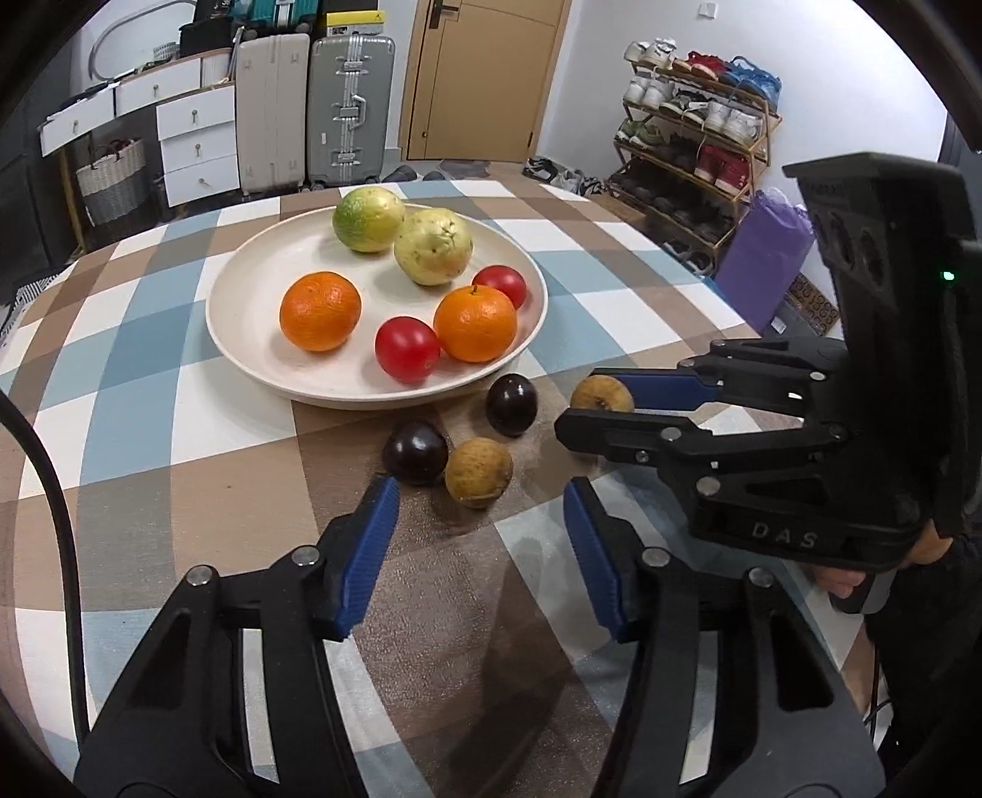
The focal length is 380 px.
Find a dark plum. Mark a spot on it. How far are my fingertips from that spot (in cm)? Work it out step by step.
Where the fingertips would meet: at (480, 483), depth ≈ 13.1 cm
Dark plum: at (416, 453), depth ≈ 15.9 cm
Ahead = object depth - fingertip depth = 15.9 - 13.1 = 2.8 cm
Right of the fingertips ≈ -2.8 cm
Down from the fingertips ≈ -0.6 cm
Distance = √(ahead² + right² + down²) = √(2.8² + (-2.8)² + (-0.6)²) = 4.0 cm
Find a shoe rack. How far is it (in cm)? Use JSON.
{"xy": [694, 148], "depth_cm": 129.7}
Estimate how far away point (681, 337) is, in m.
0.28
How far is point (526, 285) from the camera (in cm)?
24.2
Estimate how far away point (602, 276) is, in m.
0.33
